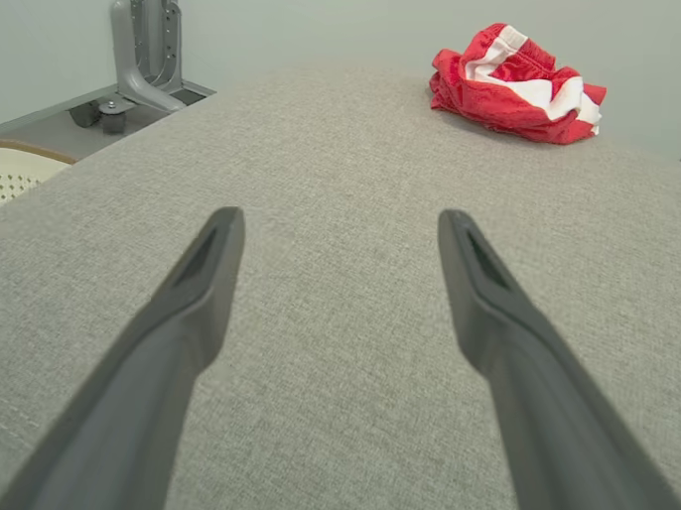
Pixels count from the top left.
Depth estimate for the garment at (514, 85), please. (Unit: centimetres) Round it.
Around 40 cm.
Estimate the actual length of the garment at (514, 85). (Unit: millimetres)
Around 163 mm.
